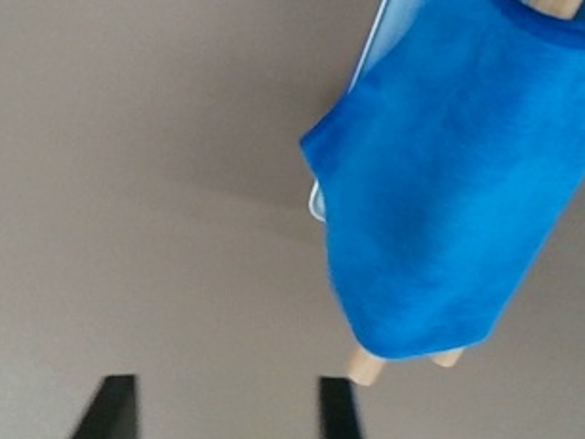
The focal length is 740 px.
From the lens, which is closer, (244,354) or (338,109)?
(338,109)

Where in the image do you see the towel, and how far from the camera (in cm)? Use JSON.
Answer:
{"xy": [484, 170], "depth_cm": 26.1}

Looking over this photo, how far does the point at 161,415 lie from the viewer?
514 mm

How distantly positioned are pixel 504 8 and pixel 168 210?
0.242 meters

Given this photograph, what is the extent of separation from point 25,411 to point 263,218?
237 mm

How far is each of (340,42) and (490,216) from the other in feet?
0.463

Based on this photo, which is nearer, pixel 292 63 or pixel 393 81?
pixel 393 81

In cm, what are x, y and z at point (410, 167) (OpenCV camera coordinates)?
(4.7, -2.1, 29.6)

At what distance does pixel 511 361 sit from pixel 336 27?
0.239 metres

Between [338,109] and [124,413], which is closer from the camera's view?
[124,413]

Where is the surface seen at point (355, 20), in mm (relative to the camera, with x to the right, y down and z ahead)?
(31, -100, 366)

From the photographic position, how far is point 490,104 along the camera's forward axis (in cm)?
25.1

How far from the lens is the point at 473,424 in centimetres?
49.8

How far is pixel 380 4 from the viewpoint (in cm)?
36.1

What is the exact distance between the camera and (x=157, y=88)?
0.391 m

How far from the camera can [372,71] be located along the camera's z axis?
351mm

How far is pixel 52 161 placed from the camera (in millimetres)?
417

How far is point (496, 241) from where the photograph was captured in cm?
28.4
